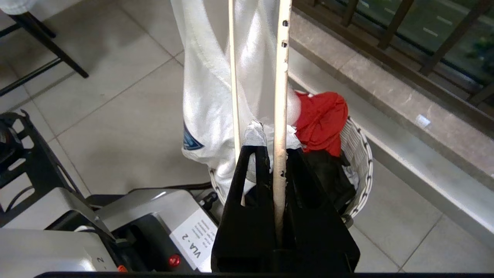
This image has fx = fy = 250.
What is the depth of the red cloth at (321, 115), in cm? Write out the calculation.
True size ~ 13.1 cm
Endpoints: (321, 149), (322, 93)
Size in the image = sqrt((322 - 321)**2 + (149 - 93)**2) = 56 px
Depth = focal length * true size / size in the image = 250 * 13.1 / 56 = 58.5 cm
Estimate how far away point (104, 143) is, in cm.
108.9
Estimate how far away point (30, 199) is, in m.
0.455
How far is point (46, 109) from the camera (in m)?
1.193
